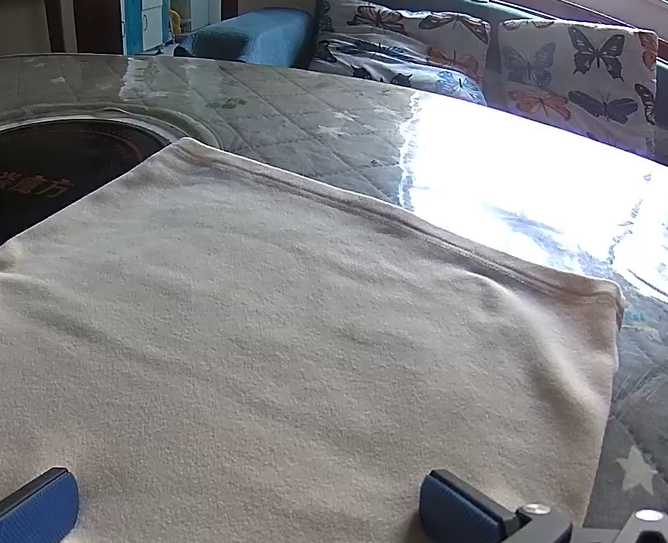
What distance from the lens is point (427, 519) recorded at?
0.132 metres

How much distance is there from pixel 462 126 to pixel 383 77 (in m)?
1.196

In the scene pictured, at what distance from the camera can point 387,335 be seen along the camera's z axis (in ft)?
0.664

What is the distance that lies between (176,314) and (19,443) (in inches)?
3.11

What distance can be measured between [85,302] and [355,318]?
0.110m

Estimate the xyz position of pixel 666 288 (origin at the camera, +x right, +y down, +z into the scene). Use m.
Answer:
(0.209, 0.002, 0.284)

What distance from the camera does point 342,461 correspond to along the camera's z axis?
15.3 cm

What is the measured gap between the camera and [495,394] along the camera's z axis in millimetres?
183

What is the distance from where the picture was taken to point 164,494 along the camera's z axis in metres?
0.136

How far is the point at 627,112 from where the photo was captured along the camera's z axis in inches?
62.30

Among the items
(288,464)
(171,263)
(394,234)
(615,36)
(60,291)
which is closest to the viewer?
(288,464)

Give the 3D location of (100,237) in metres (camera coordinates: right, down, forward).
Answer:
(-0.112, -0.019, 0.240)

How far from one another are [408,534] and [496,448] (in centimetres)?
4.6

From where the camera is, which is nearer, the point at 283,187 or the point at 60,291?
the point at 60,291

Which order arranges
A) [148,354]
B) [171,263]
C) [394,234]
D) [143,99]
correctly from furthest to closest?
[143,99], [394,234], [171,263], [148,354]

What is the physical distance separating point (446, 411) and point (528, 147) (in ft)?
1.102

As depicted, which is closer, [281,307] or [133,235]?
[281,307]

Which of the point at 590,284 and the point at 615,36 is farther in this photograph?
the point at 615,36

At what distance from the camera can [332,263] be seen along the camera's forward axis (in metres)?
0.239

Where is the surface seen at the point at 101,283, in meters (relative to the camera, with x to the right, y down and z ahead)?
(-0.098, 0.003, 0.211)

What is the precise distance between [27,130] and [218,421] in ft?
1.153

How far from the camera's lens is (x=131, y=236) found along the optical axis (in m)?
0.244

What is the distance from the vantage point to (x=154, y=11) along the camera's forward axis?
3.023 m
